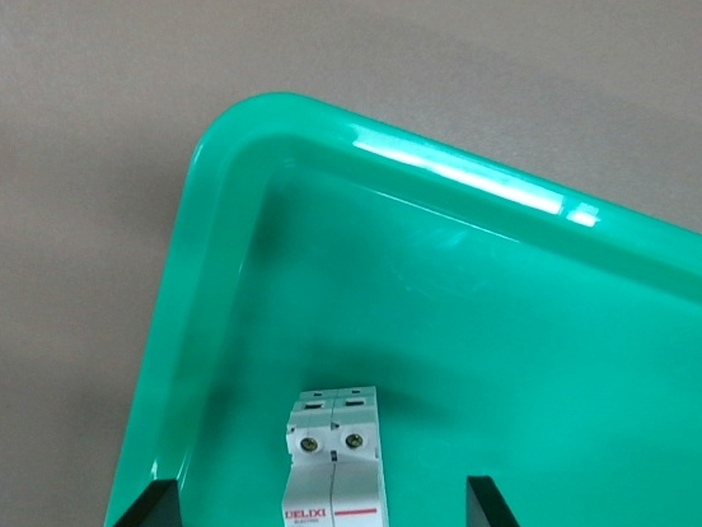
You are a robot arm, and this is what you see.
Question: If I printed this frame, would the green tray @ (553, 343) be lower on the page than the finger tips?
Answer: No

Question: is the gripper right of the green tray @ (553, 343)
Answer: No

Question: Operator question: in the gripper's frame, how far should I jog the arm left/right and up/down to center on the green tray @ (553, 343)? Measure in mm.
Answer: 101 millimetres right, 37 millimetres up

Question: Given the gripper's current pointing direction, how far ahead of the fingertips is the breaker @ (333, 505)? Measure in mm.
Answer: Around 6 millimetres

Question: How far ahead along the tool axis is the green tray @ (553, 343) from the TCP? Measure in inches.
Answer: Around 2.4 inches

